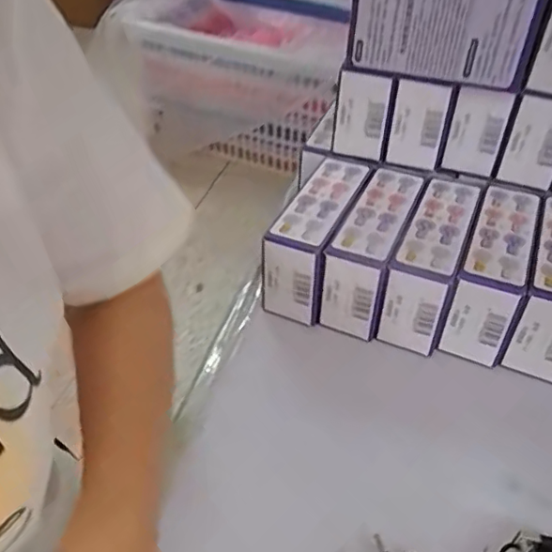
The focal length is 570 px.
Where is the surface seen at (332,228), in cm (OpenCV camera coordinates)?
(4.3, -3.6, 43.3)

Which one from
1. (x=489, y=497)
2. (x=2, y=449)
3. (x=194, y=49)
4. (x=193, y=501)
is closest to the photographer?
(x=2, y=449)

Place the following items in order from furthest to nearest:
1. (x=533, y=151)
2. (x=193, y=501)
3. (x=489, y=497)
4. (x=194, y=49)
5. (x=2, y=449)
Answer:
(x=194, y=49) > (x=533, y=151) > (x=193, y=501) > (x=489, y=497) > (x=2, y=449)

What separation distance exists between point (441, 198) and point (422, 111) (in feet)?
0.24

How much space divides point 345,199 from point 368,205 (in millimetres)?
19

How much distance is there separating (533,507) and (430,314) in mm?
140

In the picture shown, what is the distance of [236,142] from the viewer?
2042 millimetres

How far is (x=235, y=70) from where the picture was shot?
6.052 ft

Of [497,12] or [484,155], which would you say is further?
[484,155]

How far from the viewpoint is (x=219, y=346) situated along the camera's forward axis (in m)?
0.44

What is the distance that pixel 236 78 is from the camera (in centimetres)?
184.4

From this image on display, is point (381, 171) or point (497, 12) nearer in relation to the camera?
point (497, 12)

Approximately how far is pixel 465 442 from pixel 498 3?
30.6cm

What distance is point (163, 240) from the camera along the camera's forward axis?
32.4 cm

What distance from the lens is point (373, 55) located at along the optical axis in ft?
1.46

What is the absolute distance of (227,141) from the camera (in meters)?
2.05

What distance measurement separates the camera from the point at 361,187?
48.0cm

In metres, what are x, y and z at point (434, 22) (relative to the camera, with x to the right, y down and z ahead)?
(0.114, -0.184, 0.413)

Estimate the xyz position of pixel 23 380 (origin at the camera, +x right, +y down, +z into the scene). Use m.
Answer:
(-0.096, 0.040, 0.217)

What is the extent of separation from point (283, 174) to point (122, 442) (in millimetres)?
1790

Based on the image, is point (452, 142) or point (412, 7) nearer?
point (412, 7)

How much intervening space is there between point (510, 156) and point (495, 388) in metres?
0.19

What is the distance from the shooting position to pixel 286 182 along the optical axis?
199.1 cm
